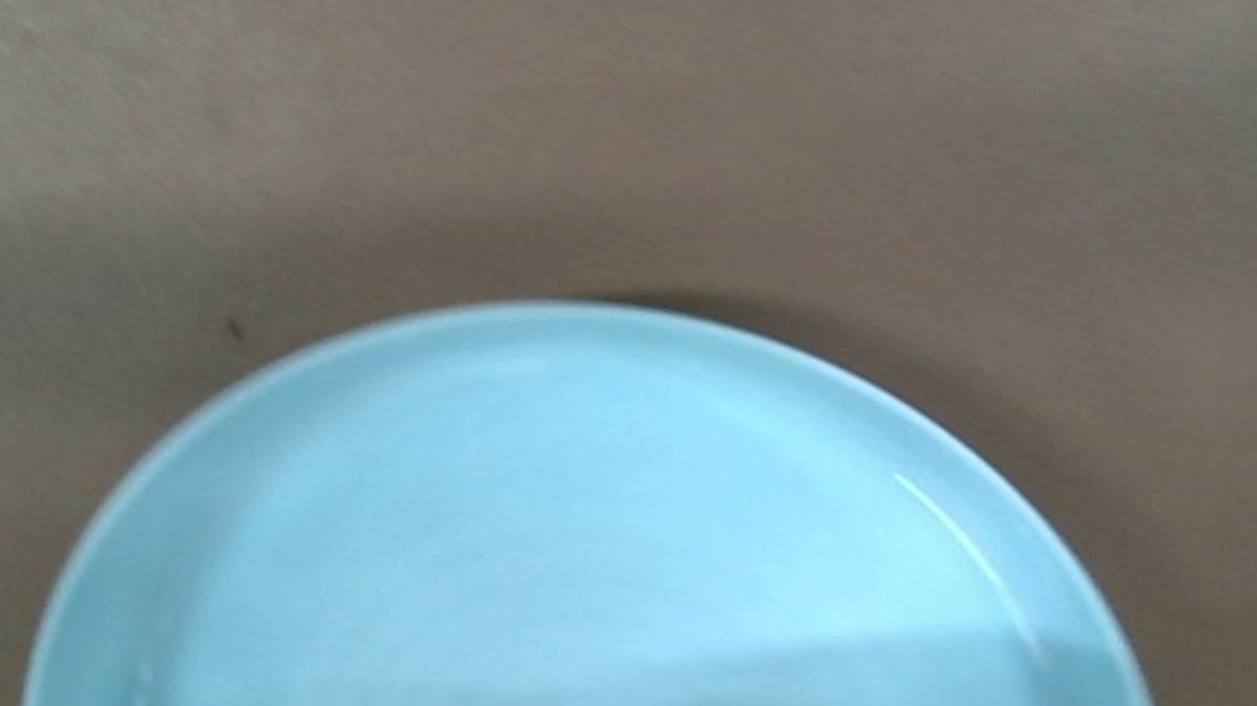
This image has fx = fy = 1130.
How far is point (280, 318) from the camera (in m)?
0.180
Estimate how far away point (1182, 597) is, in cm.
18.3
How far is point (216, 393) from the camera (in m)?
0.186
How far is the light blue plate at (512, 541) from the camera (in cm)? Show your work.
Real span: about 17.6 cm
Edges: (35, 646), (1135, 673)
Span in the image = sqrt((1135 - 35)^2 + (673 - 646)^2) = 1100 px
Depth = focal length * real span / span in the image = 1130 * 17.6 / 1100 = 18.1 cm
